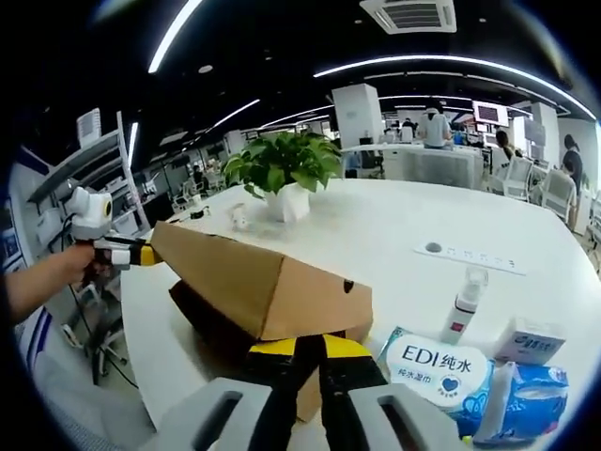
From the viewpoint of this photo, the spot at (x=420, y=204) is 61 centimeters away.
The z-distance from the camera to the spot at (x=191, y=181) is 488 centimeters.
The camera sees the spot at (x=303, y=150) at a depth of 54 centimeters.
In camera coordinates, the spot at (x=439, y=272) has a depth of 32 centimeters.
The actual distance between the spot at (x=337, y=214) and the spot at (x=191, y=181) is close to 581 centimeters.
